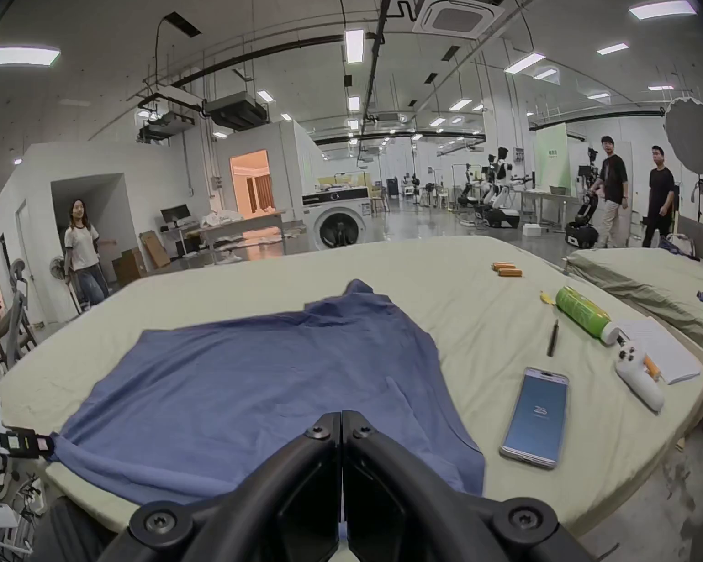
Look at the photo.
From the camera's point of view, is the spot at pixel <499, 99> more than 2 metres away?
yes
From the camera's point of view, is the spot at pixel <168, 150> more than 3 metres away?
yes
From the camera's point of view, is the spot at pixel <444, 111> more than 5 metres away?
yes
